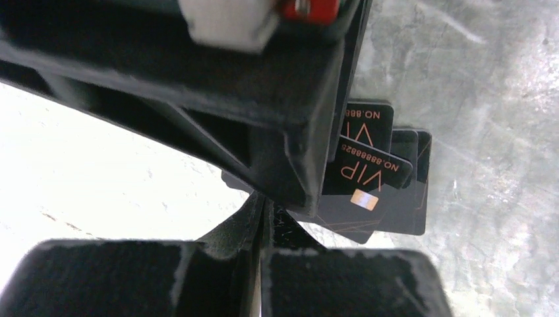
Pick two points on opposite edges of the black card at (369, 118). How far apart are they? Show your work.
Real span ≈ 1.8 cm
Opposite edges: (364, 143), (374, 101)
Span in pixels = √((374 − 364)² + (143 − 101)²) = 43 px
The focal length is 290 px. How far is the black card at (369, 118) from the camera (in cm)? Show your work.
Distance = focal length × real span ÷ span in pixels = 290 × 1.8 ÷ 43 = 12.1 cm
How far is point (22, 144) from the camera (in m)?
0.242
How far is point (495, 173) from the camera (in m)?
0.109
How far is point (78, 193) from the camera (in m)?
0.248
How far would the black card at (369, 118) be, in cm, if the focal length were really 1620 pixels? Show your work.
Distance = focal length × real span ÷ span in pixels = 1620 × 1.8 ÷ 43 = 67.8 cm
